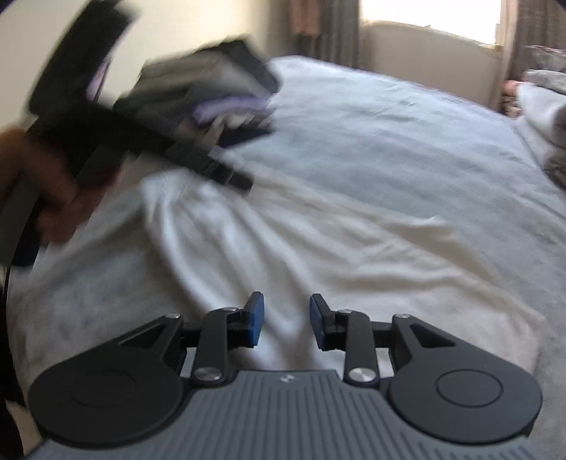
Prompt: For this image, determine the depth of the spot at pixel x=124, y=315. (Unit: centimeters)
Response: 15.3 cm

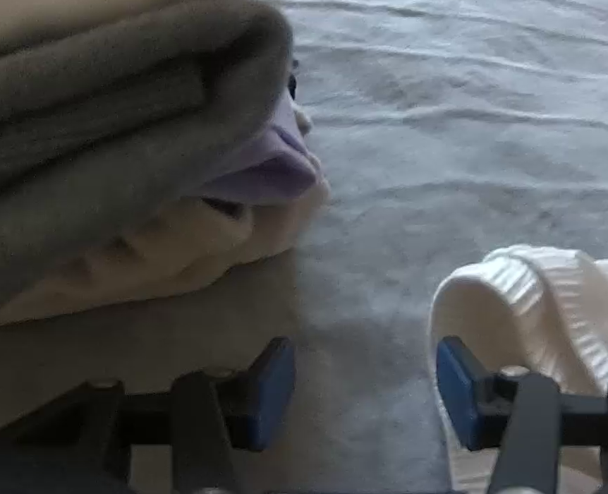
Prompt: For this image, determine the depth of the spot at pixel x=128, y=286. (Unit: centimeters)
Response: 15.3 cm

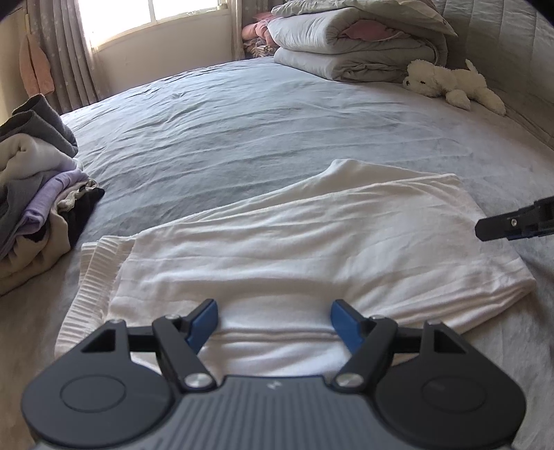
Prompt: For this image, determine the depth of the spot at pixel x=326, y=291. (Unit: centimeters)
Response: 16.2 cm

